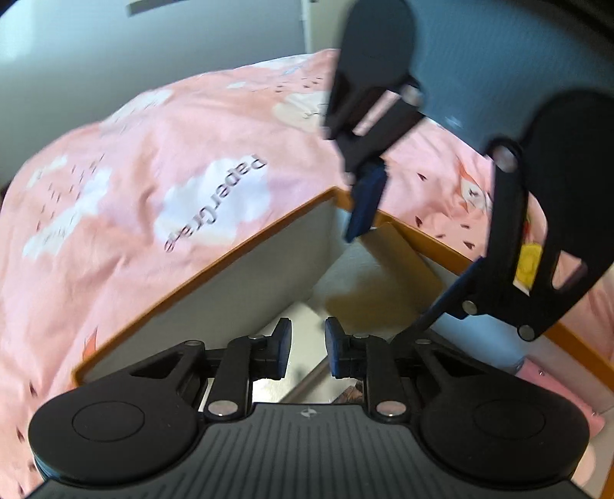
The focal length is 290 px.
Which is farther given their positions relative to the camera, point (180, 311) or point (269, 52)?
point (269, 52)

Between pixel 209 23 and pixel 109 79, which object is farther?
pixel 209 23

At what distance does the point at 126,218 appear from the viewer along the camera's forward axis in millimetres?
347

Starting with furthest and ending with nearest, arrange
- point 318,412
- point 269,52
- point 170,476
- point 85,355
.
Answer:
point 269,52, point 85,355, point 318,412, point 170,476

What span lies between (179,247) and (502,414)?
1.180 ft

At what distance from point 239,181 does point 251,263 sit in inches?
7.82

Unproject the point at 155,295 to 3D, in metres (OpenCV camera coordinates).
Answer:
(-0.167, 0.044, 0.281)

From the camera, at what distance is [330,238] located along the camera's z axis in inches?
9.86

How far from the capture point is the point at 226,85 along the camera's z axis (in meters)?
0.78

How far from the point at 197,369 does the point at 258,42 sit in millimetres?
2044

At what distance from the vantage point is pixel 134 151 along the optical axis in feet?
1.30

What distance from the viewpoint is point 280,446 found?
0.05 metres

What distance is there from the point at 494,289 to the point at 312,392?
0.16 m

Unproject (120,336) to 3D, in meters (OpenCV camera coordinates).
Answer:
(-0.103, 0.045, 0.128)

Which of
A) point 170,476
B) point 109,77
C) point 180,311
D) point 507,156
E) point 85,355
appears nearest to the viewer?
point 170,476

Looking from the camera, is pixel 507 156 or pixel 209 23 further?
pixel 209 23

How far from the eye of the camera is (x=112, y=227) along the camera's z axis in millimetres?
333

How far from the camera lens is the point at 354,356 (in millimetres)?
100

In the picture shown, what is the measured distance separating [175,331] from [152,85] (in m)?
1.75

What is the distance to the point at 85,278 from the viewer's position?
26.9 cm

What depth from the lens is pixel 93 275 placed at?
0.28 m

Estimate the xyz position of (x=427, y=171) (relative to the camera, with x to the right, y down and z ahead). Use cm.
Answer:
(18.5, -12.9, 40.1)

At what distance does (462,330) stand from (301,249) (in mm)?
155
